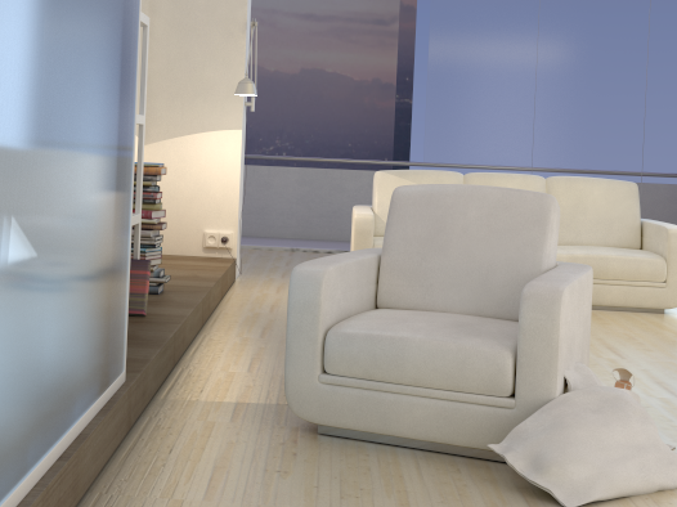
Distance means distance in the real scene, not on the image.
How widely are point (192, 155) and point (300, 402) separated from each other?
4.45 meters

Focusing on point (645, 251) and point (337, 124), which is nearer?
point (645, 251)

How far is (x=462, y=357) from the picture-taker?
3742mm

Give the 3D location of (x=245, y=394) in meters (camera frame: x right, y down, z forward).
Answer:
(-0.37, 0.55, 4.51)

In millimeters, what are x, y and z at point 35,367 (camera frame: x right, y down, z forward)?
(-691, 261, 2582)

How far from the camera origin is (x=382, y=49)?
1746cm

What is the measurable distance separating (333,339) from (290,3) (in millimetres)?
12940

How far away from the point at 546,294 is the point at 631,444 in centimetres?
51

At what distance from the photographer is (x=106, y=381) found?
11.4 ft

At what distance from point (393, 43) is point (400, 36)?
27.8 inches

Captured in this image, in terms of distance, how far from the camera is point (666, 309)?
313 inches

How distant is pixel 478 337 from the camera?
3806 mm

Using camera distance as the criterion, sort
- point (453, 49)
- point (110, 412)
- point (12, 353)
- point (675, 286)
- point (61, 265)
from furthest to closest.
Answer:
1. point (453, 49)
2. point (675, 286)
3. point (110, 412)
4. point (61, 265)
5. point (12, 353)

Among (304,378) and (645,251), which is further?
(645,251)

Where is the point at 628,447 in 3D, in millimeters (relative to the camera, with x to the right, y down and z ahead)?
(860, 573, 3568)

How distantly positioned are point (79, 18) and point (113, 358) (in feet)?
3.98

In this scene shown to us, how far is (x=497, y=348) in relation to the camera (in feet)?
12.2

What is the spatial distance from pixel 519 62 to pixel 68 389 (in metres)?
8.36

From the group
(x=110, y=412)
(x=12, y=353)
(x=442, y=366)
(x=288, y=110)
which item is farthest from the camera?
(x=288, y=110)

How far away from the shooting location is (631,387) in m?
4.70

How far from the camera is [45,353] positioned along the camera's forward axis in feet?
8.77

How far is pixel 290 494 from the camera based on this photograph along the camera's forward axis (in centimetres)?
326

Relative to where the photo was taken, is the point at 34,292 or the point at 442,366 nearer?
the point at 34,292
